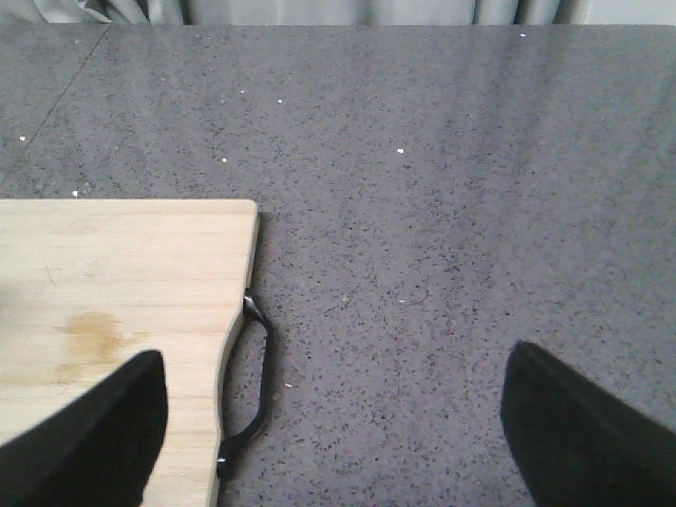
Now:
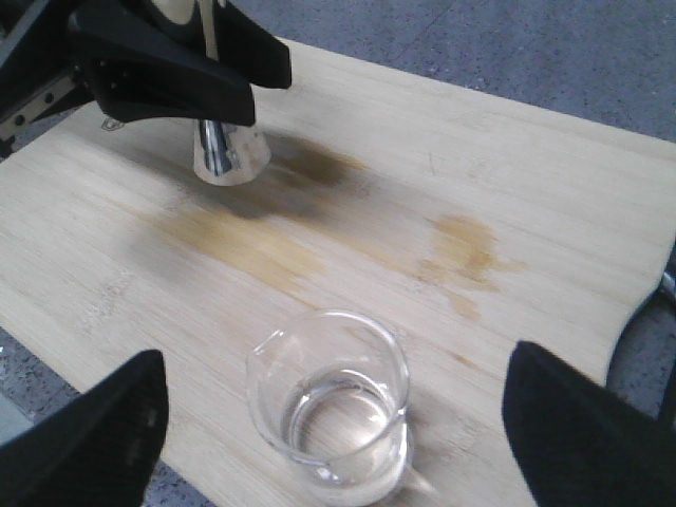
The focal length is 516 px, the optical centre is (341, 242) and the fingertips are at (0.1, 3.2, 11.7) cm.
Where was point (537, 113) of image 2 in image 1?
[133, 204]
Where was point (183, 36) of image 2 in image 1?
out of view
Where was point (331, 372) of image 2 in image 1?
out of view
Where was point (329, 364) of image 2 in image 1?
out of view
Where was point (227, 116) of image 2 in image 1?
out of view
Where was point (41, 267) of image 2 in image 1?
out of view
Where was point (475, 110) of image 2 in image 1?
[81, 216]
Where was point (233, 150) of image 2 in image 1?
out of view
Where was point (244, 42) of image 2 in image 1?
out of view
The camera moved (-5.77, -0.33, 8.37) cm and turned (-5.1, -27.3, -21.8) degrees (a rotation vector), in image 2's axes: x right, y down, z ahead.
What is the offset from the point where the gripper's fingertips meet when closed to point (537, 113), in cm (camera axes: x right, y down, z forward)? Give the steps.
In image 1: (133, 204)
Lens distortion: small
With the camera's turn undone = (133, 204) rotated by (5.1, 27.3, 21.8) degrees = (419, 136)
Shift in x = 419 - 537 = -118 px
Pixels from centre = 419 - 341 = 78 px
Depth = (focal length * move right - pixels from centre * move ahead) / shift = (516 * (-5.77) - 78 * 8.37) / (-118) = (-2977.32 - 652.86) / (-118) = -3630.18 / (-118) = 30.8 cm
Right of the camera = (x - centre x) * depth / focal length = (537 - 341) * 30.8 / 516 = 11.7 cm
Down from the camera = (y - centre y) * depth / focal length = (113 - 242) * 30.8 / 516 = -7.7 cm
From the fingertips = (right, down, depth) - fingertips = (11.7, -7.7, 30.8) - (0.1, 3.2, 11.7) = (11.6, -10.9, 19.1) cm
Would closing now pinch that exact spot? no
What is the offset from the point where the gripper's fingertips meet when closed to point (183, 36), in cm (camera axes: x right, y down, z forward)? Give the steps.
In image 1: out of view, so can't triangulate
Estimated depth: about 20.7 cm
Right of the camera = (x - centre x) * depth / focal length = (183 - 341) * 20.7 / 516 = -6.3 cm
Down from the camera = (y - centre y) * depth / focal length = (36 - 242) * 20.7 / 516 = -8.3 cm
From the fingertips = (right, down, depth) - fingertips = (-6.3, -8.3, 20.7) - (0.1, 3.2, 11.7) = (-6.4, -11.5, 9.0) cm
Would closing now pinch that exact spot? no
